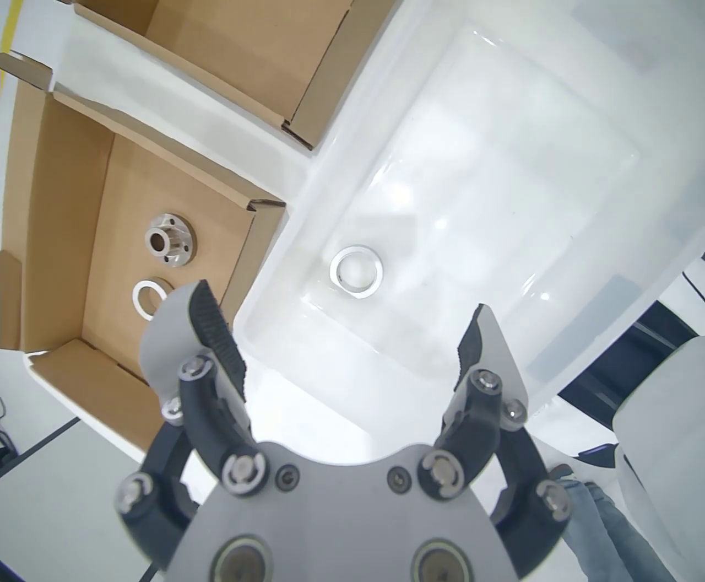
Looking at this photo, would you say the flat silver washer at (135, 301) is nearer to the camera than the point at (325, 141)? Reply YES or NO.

NO.

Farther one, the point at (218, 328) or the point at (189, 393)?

The point at (218, 328).

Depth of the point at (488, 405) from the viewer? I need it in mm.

77 mm.

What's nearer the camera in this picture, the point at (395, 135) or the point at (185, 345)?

The point at (185, 345).

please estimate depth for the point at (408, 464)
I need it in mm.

62 mm.

